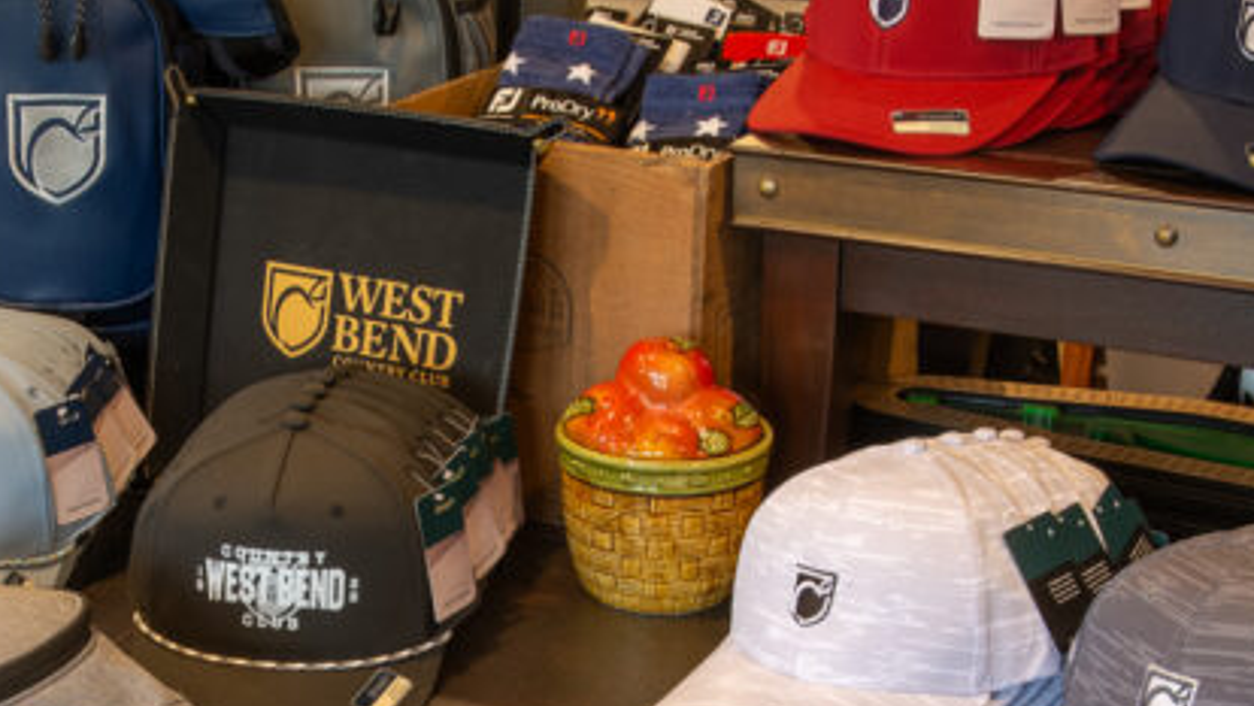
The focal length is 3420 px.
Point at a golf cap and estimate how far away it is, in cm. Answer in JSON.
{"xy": [1234, 683], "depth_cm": 168.6}
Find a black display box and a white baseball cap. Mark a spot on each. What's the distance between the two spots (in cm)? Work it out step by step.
Black display box: at (337, 249), depth ≈ 214.9 cm
White baseball cap: at (892, 613), depth ≈ 182.7 cm
Difference across the image ≈ 38.7 cm
Depth difference = 214.9 - 182.7 = 32.2 cm
Distance = √(difference across the image² + depth difference²) = √(38.7² + 32.2²) = 50.3 cm
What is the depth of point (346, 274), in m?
2.14
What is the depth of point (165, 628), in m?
1.93
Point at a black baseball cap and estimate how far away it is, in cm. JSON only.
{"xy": [298, 565], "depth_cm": 189.7}
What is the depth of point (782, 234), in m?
2.08
